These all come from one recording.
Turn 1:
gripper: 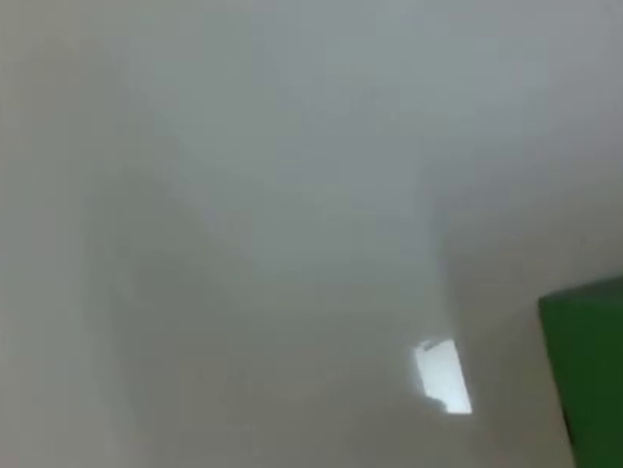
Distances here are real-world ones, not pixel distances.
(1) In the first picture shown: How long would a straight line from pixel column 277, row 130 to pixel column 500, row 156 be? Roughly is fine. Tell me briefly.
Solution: 4 cm
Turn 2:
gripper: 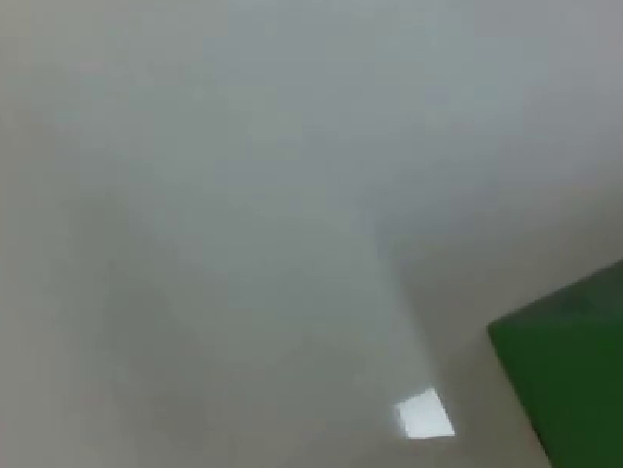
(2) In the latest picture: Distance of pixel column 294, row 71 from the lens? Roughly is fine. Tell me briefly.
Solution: About 16 cm.
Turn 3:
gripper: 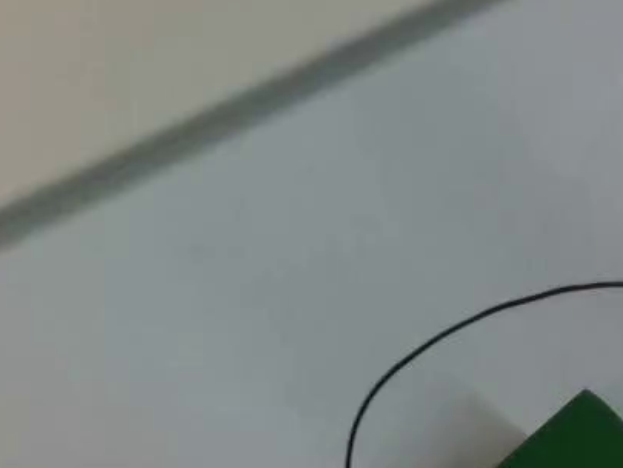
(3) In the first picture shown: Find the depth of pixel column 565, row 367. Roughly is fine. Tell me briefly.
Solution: It's 14 cm away.
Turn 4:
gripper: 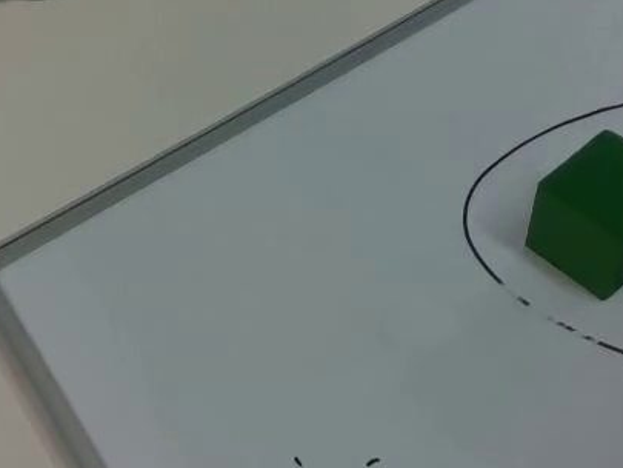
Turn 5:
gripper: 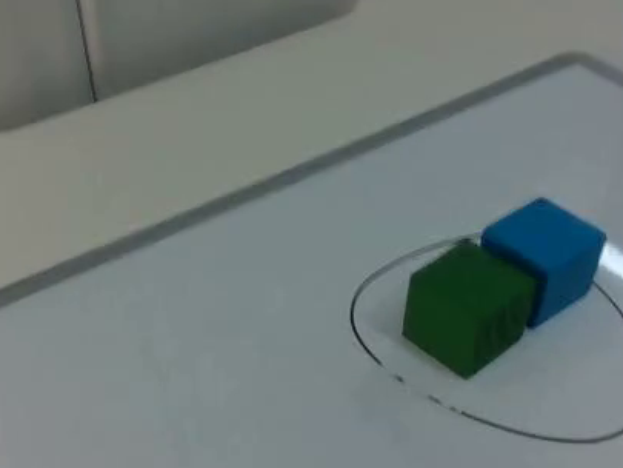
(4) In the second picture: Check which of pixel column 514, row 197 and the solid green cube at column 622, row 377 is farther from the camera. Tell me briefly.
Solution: Pixel column 514, row 197 is farther.
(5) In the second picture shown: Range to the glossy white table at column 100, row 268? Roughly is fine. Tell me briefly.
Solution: Its depth is about 15 cm.
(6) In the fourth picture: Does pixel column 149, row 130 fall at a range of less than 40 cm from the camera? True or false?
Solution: false
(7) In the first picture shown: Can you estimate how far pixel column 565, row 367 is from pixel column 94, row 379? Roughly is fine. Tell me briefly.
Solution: Roughly 7 cm.
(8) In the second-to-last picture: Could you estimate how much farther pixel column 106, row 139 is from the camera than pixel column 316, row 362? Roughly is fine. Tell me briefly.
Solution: Looks like 11 cm.
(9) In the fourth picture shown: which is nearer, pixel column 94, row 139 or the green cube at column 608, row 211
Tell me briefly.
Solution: Pretty sure it's the green cube at column 608, row 211.
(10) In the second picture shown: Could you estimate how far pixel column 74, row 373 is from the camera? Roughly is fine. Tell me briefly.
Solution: Roughly 15 cm from the viewpoint.
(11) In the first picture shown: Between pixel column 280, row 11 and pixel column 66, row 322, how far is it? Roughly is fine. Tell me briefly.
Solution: 6 cm
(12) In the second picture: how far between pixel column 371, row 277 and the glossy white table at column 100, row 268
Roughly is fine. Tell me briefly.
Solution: Just about 4 cm.
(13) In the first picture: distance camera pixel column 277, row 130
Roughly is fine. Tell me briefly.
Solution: Estimated at 15 cm.
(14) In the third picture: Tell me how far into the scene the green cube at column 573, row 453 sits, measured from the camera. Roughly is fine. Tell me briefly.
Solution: It's roughly 27 cm from the lens.
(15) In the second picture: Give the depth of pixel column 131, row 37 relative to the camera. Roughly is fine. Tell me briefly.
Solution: I'd estimate 16 cm.
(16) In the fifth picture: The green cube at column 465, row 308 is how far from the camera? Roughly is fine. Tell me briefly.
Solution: Close to 50 cm.
